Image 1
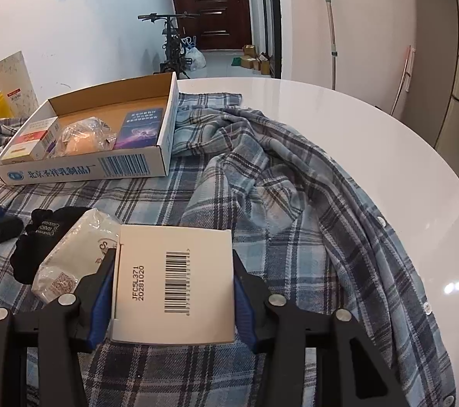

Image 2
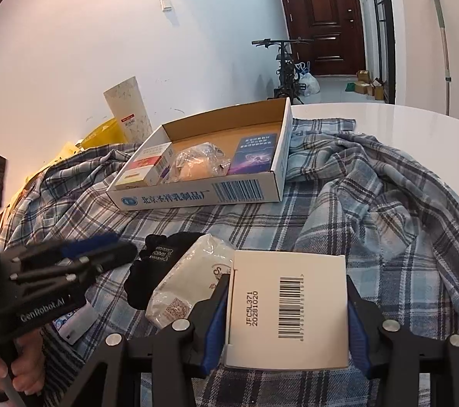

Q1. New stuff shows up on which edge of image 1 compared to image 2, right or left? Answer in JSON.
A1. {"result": "right"}

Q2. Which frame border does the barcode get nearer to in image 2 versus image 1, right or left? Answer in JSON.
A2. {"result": "right"}

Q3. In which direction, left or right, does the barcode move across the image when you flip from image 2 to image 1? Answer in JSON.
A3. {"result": "left"}

